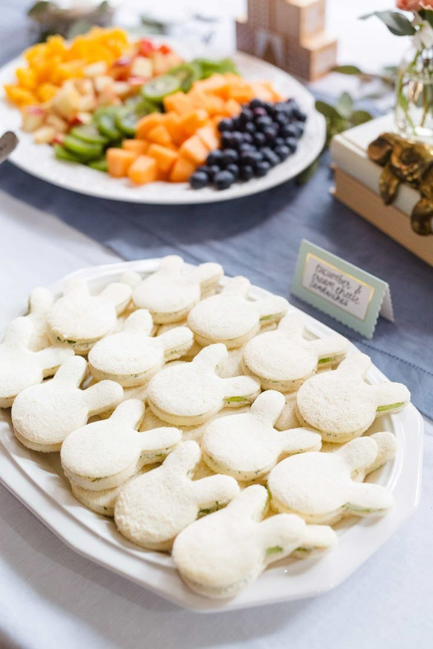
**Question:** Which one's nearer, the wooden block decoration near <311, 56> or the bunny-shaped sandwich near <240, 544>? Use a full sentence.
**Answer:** Weighing the wooden block decoration near <311, 56> against the bunny-shaped sandwich near <240, 544> for camera distance, the nearer is the bunny-shaped sandwich.

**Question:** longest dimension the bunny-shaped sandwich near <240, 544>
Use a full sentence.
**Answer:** The overall length of the bunny-shaped sandwich near <240, 544> works out to 8.0 centimetres.

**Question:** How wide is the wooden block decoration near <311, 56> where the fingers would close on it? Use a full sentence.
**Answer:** The breadth of the wooden block decoration near <311, 56> is about 5.4 centimetres.

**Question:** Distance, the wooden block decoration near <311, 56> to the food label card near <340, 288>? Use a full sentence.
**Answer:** distance from the wooden block decoration near <311, 56> to the food label card near <340, 288> is roughly 35.4 centimetres

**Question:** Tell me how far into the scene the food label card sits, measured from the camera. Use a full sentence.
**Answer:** The scene depth at the food label card is 63.3 centimetres.

